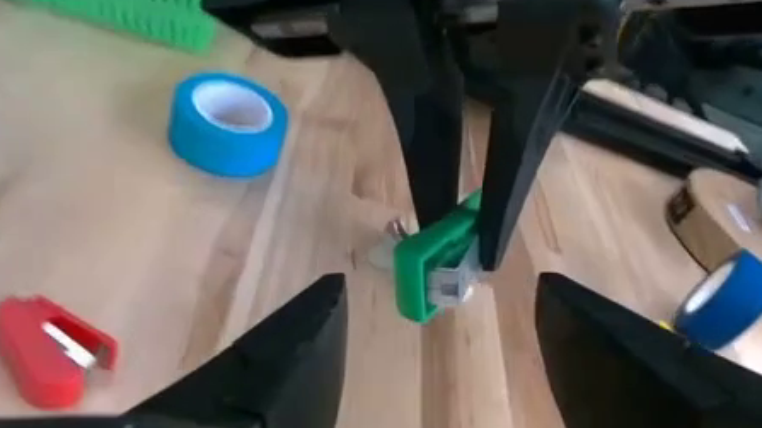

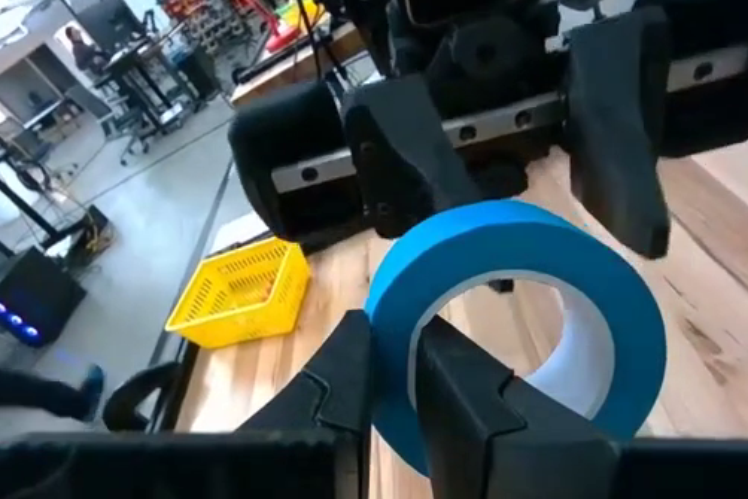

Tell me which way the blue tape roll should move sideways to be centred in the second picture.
Left
